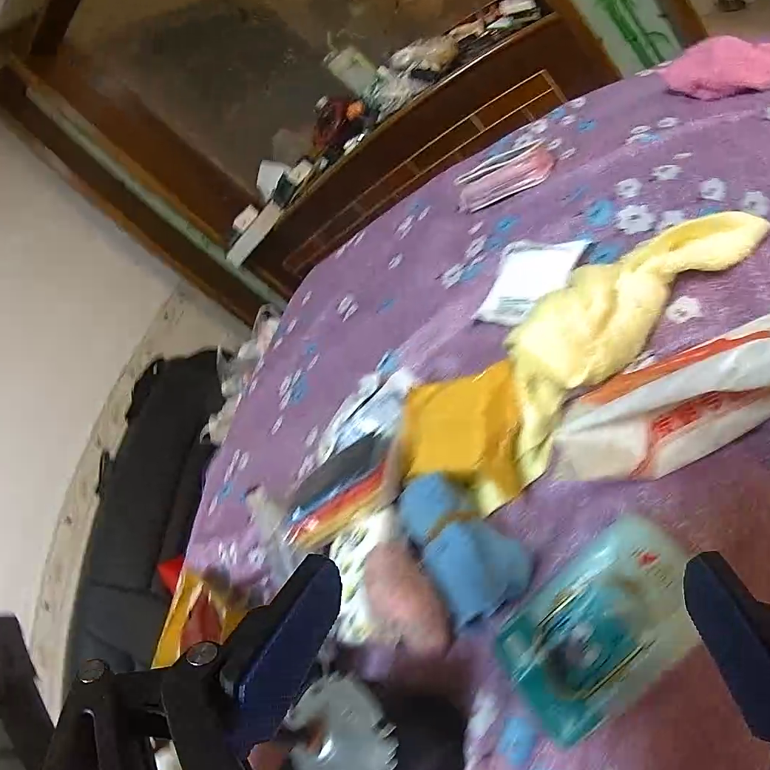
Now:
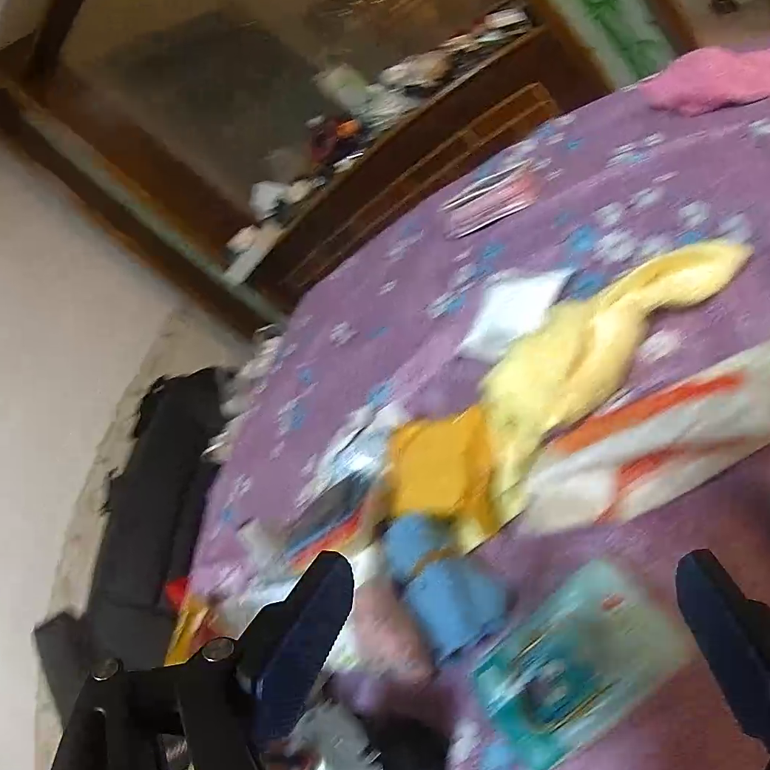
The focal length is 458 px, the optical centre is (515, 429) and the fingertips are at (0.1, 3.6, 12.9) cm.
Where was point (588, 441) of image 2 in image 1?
[618, 396]
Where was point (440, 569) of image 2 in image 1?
[459, 532]
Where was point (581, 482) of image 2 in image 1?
[613, 435]
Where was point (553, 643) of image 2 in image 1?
[583, 604]
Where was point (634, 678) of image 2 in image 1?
[671, 637]
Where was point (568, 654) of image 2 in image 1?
[600, 615]
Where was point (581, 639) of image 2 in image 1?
[613, 598]
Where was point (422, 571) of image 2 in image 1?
[441, 533]
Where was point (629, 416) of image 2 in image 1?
[658, 372]
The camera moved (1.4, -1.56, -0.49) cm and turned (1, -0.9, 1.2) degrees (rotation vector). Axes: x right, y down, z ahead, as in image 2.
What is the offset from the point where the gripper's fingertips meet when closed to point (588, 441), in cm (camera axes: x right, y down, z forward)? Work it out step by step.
In image 1: (618, 396)
Lens distortion: small
Without the rotation = (618, 396) rotated by (-1, 0.9, -1.2) degrees = (625, 402)
Disparity in y = 402 − 441 = -39 px
Pixels from centre = 402 − 429 = -27 px
Depth = (focal length × move down − pixels from centre × move ahead) ÷ disparity = (458 × (-1.56) − (-27) × (-0.49)) ÷ (-39) = (-714.48 − 13.23) ÷ (-39) = -727.71 ÷ (-39) = 18.7 cm
Right of the camera = (x − centre x) × depth ÷ focal length = (588 − 515) × 18.7 ÷ 458 = 3.0 cm
Down from the camera = (y − centre y) × depth ÷ focal length = (441 − 429) × 18.7 ÷ 458 = 0.5 cm
Offset = (right, down, depth) − fingertips = (3.0, 0.5, 18.7) − (0.1, 3.6, 12.9) = (2.9, -3.1, 5.8) cm
Between the fingers? no
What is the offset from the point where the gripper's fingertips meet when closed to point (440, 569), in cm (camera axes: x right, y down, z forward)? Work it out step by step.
In image 1: (459, 532)
Lens distortion: too large to triangulate
Estimated depth ≈ 19.6 cm
Right of the camera ≈ -3.4 cm
Down from the camera ≈ 6.3 cm
Offset = (right, down, depth) − fingertips = (-3.4, 6.3, 19.6) − (0.1, 3.6, 12.9) = (-3.5, 2.7, 6.7) cm
Between the fingers? no
